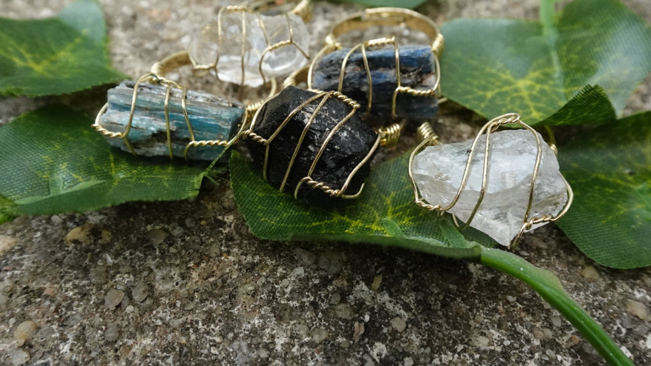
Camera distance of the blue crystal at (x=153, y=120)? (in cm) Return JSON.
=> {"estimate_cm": 10.6}
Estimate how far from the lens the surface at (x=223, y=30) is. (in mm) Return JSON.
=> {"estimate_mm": 125}
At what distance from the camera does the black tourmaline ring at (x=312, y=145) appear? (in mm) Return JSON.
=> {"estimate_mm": 101}
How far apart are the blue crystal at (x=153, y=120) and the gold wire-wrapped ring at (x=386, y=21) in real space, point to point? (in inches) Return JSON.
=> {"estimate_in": 1.9}
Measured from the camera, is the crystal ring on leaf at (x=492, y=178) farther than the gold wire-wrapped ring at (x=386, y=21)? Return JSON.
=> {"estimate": false}
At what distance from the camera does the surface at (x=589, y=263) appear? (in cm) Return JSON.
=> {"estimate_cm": 10.7}
